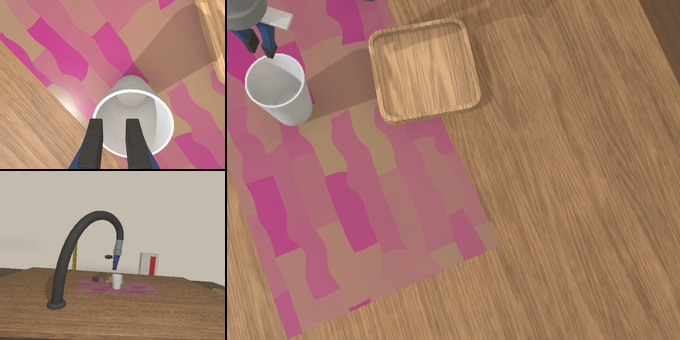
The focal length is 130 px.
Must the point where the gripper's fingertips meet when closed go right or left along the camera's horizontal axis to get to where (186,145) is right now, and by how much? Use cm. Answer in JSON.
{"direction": "right", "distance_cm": 14.1}

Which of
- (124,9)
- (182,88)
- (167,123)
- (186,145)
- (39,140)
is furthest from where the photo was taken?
(39,140)

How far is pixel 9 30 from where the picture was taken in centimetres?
22.7

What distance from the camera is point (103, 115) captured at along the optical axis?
0.169m

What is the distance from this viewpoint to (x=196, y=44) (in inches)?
7.76

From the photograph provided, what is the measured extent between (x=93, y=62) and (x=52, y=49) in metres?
0.073

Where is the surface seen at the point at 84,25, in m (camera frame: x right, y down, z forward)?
(-0.044, -0.092, 0.209)

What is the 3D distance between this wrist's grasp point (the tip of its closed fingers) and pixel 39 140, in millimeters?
279

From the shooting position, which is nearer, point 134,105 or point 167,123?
point 167,123

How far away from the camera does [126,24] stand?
20.0 centimetres

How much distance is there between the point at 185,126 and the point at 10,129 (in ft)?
1.210

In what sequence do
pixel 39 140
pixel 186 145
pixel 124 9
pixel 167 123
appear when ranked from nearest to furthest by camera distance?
pixel 167 123 < pixel 124 9 < pixel 186 145 < pixel 39 140

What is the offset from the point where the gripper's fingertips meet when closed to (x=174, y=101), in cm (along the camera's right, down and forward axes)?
(10.6, -0.3, 13.4)

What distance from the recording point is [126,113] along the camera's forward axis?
8.58 inches

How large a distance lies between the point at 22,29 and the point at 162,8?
8.82 inches

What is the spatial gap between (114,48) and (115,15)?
48 mm

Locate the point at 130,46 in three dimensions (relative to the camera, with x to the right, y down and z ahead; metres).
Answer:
(0.029, -0.059, 0.210)

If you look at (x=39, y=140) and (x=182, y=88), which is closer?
(x=182, y=88)

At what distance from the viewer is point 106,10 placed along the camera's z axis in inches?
7.80

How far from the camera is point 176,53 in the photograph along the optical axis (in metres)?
0.204

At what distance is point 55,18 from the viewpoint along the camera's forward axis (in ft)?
0.691

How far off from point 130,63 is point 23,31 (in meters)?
0.188

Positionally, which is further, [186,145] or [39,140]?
[39,140]

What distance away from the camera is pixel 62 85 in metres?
0.247

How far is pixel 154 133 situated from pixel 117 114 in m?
0.064

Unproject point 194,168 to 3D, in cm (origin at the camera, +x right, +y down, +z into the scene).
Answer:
(16.5, 16.9, 26.8)

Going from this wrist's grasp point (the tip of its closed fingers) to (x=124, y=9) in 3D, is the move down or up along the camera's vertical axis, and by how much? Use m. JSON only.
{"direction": "up", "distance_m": 0.141}
